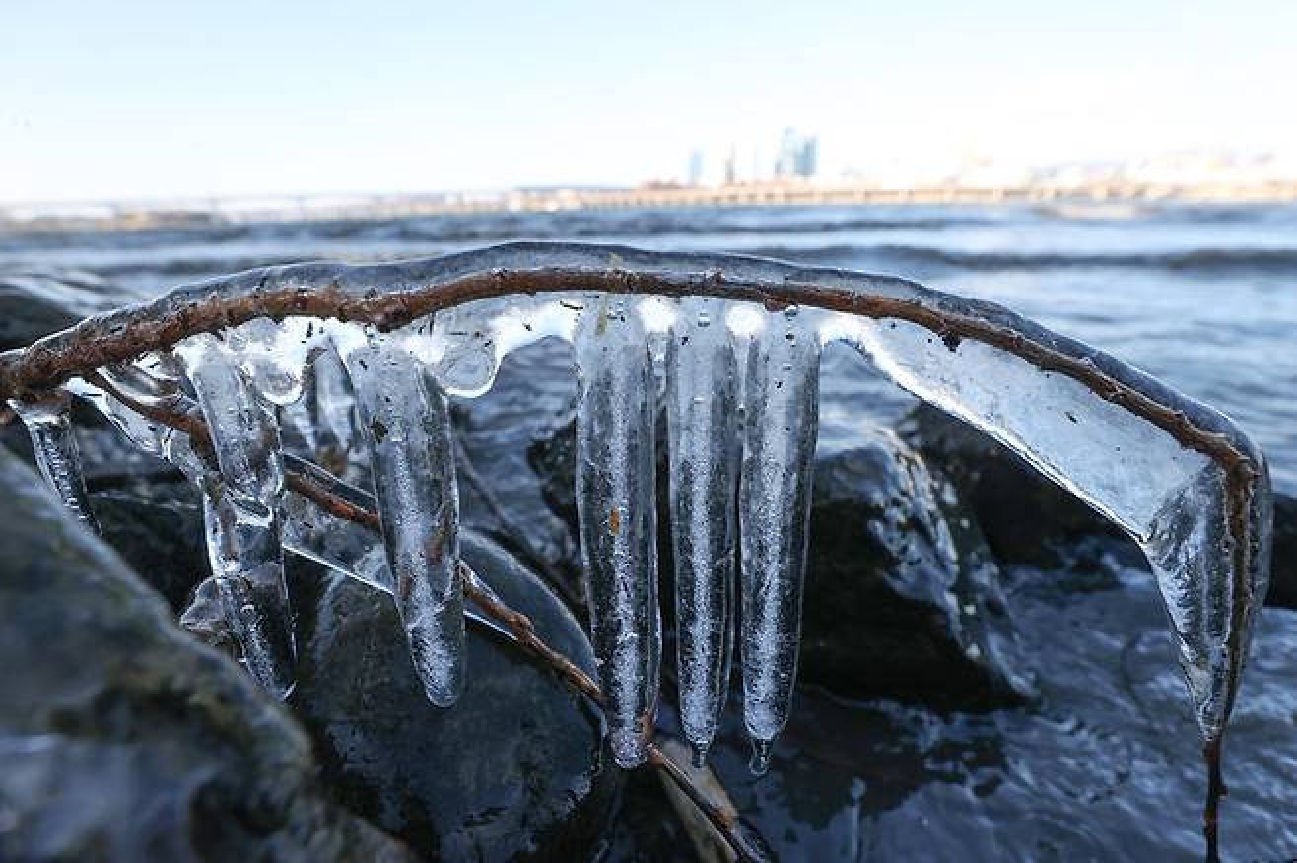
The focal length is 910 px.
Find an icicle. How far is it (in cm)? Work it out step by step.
Position in the image: (617, 515)
Edge pixels: (610, 298), (629, 767)
Span in pixels = sqrt((629 - 610)^2 + (767 - 298)^2) = 469 px
Physical span: about 15.9 cm
Distance = focal length * physical span / span in pixels = 910 * 15.9 / 469 = 30.9 cm
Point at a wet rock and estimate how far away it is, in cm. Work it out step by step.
Position in the image: (872, 578)
Edge pixels: (556, 428), (1029, 680)
Span in pixels = sqrt((1029 - 556)^2 + (680 - 428)^2) = 536 px
Physical span: about 33.0 cm
Distance = focal length * physical span / span in pixels = 910 * 33.0 / 536 = 56.0 cm
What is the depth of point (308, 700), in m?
0.395
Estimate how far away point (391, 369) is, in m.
0.271
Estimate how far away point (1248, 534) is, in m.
0.275
